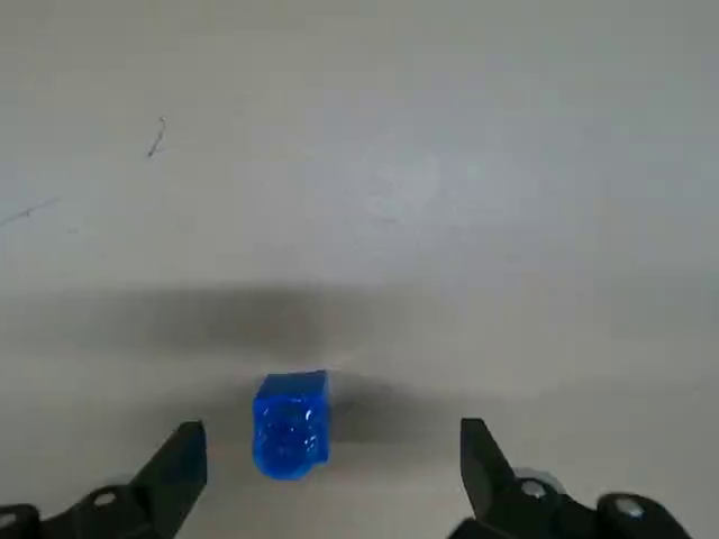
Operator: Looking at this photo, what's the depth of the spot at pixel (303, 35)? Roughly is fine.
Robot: About 8 inches from the camera.
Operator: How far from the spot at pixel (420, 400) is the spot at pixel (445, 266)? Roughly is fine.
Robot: Roughly 3 inches.
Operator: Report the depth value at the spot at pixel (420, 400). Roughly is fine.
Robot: Maybe 9 inches.
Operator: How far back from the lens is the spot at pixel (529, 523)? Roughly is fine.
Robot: 3 inches or so.
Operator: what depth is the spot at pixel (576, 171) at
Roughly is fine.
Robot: 9 inches.
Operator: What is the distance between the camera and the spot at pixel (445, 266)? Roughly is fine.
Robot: Estimated at 8 inches.
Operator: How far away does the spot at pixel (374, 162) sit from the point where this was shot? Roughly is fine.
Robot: The depth is 8 inches.
